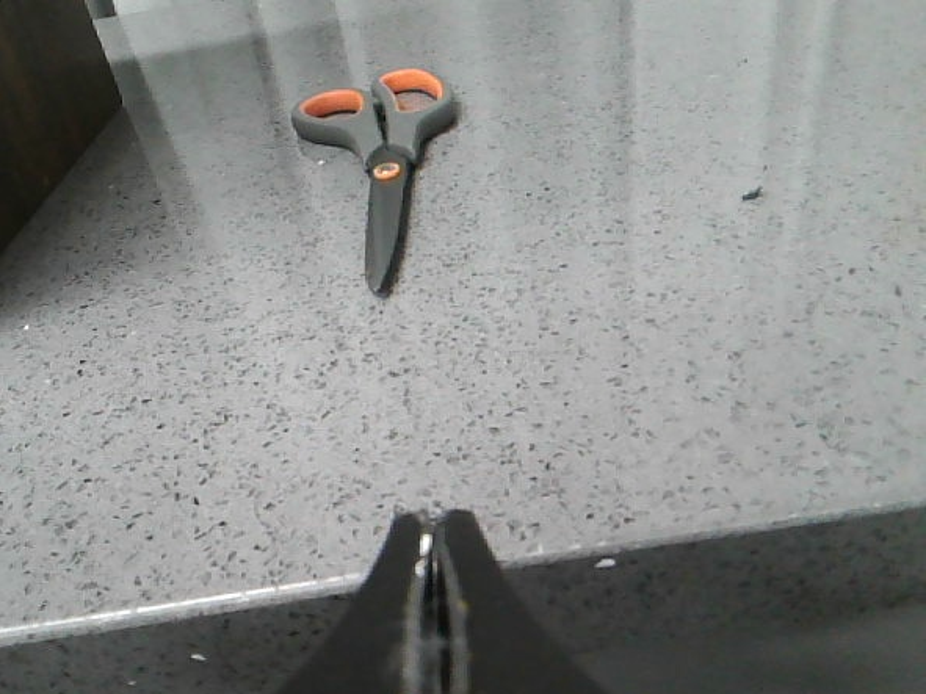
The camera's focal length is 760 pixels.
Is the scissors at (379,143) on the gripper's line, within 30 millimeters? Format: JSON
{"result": false}
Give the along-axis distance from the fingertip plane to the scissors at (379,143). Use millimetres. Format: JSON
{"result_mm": 252}
